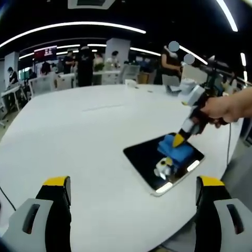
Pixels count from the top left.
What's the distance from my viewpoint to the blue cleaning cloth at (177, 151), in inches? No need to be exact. It's about 11 inches away.
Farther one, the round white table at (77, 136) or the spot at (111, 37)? The spot at (111, 37) sits farther back.
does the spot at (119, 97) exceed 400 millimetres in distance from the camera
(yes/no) Yes
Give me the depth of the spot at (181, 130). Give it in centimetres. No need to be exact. 27 centimetres.
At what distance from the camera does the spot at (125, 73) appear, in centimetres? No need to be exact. 254 centimetres, roughly.
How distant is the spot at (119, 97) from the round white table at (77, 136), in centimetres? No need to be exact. Around 49 centimetres, point to point.
